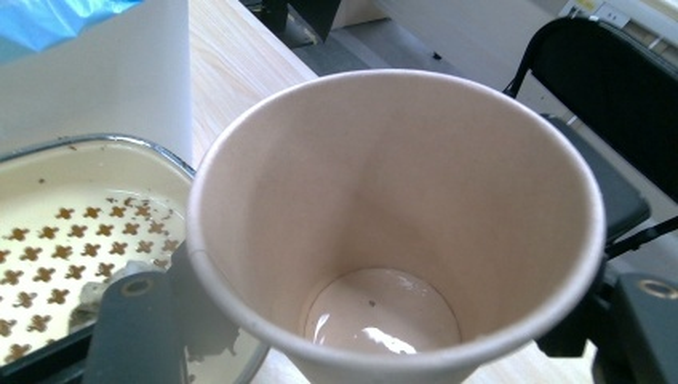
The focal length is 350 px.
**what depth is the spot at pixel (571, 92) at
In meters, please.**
About 0.717 m.

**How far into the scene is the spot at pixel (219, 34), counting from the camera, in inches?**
18.4 in from the camera.

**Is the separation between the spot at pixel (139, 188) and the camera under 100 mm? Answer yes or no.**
No.

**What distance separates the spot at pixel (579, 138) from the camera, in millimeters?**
I'd say 1026 mm.

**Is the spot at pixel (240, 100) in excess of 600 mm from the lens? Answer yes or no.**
No.

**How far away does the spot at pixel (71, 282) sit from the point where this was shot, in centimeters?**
Close to 15.0 cm.

